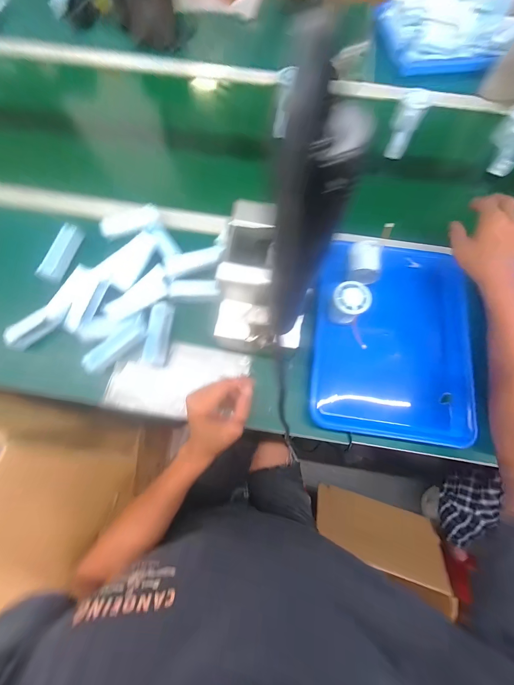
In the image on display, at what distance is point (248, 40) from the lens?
84.3cm

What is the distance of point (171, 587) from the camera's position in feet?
0.794

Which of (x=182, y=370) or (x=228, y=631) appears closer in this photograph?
(x=228, y=631)

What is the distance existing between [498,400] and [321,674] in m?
0.348

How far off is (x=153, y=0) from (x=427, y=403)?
1.205 m

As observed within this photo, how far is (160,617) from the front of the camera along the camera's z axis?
211mm

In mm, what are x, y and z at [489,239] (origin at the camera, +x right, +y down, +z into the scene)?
(323, -143, 366)

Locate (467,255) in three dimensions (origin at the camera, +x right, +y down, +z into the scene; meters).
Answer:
(0.308, -0.127, 0.386)

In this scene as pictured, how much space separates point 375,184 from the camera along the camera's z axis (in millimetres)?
630

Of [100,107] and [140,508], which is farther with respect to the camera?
[100,107]

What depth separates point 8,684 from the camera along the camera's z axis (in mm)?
174

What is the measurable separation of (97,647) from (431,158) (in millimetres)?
1208

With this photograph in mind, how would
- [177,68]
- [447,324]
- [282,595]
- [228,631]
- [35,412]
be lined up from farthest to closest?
[177,68], [447,324], [35,412], [282,595], [228,631]

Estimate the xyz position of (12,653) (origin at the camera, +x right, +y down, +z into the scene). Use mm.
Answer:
(-182, 231, 197)

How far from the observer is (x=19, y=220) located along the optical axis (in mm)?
512

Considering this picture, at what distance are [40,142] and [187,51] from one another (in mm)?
1012

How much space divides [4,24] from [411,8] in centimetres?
103.6

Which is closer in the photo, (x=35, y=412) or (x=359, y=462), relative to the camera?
(x=35, y=412)

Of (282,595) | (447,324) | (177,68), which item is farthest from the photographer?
(177,68)

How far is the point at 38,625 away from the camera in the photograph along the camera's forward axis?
22.1 centimetres

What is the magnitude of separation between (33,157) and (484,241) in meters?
1.899

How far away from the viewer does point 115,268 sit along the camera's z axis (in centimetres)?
46.2

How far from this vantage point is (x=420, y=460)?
961 mm
